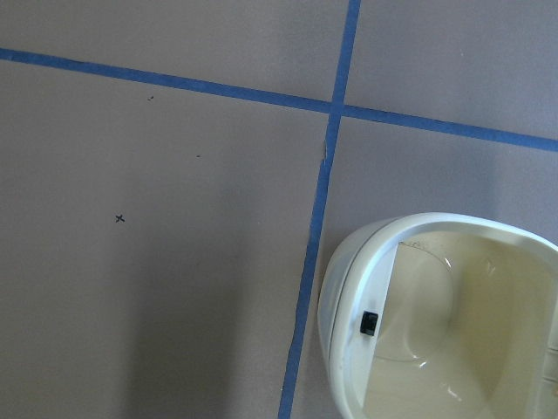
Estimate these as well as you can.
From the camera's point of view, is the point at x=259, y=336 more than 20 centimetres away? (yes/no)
Yes.
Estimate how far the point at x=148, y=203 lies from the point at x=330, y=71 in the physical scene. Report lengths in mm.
Roughly 195 millimetres.
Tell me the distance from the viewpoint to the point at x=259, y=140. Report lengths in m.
Roughly 0.350 metres.
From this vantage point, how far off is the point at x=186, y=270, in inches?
Roughly 13.6 inches.
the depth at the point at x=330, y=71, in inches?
Roughly 13.9 inches.
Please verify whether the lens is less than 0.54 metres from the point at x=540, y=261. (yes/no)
Yes.
